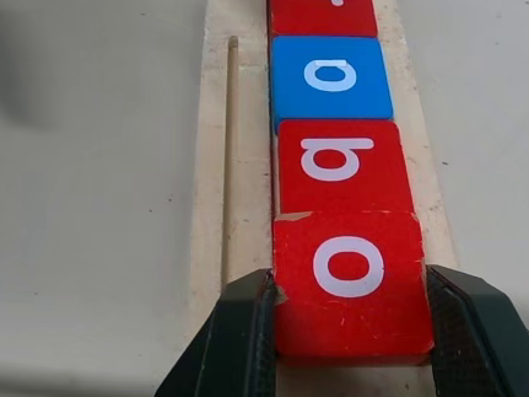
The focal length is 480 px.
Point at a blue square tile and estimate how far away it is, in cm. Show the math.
Position in the image: (324, 78)
Edge pixels: (271, 81), (385, 74)
Size in the image = √((385 − 271)² + (81 − 74)²) = 114 px
Actual size ≈ 3.0 cm
Distance from the camera = focal length × actual size ÷ size in the image = 480 × 3.0 ÷ 114 = 12.6 cm
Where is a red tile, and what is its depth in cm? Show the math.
Position in the image: (313, 1)
Edge pixels: (270, 2), (372, 4)
Size in the image = √((372 − 270)² + (4 − 2)²) = 102 px
Actual size ≈ 3.0 cm
Distance from the camera = focal length × actual size ÷ size in the image = 480 × 3.0 ÷ 102 = 14.1 cm
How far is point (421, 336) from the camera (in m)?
0.089
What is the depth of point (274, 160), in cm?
12.1
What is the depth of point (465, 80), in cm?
15.3
